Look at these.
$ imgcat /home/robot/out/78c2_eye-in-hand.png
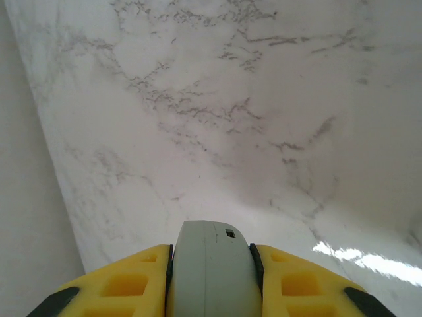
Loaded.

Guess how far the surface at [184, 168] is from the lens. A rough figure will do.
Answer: roughly 172 millimeters
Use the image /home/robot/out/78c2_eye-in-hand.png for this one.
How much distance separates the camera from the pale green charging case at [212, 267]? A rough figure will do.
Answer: roughly 70 millimeters
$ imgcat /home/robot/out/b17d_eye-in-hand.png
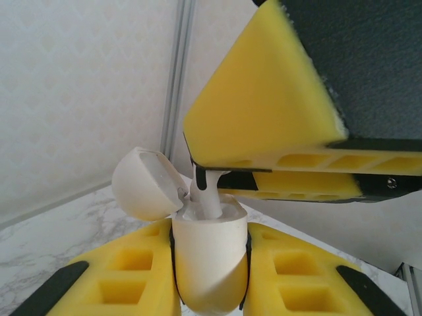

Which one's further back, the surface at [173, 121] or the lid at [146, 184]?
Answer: the surface at [173, 121]
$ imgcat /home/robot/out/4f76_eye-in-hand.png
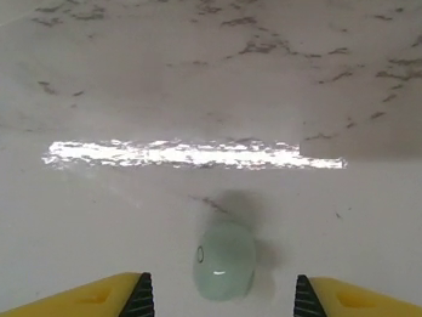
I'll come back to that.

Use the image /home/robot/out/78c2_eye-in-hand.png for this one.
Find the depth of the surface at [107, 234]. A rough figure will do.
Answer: roughly 358 millimeters
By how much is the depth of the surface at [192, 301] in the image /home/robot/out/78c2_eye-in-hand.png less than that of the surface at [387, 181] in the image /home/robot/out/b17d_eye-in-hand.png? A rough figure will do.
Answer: 36 millimeters
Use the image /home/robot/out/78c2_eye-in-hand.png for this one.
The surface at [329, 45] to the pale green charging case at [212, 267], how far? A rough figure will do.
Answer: roughly 81 millimeters
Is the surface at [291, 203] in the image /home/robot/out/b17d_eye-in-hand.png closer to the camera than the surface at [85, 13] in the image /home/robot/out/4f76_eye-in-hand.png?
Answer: no
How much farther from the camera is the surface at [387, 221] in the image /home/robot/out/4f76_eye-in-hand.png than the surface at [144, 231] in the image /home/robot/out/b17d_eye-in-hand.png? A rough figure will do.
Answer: 36 millimeters
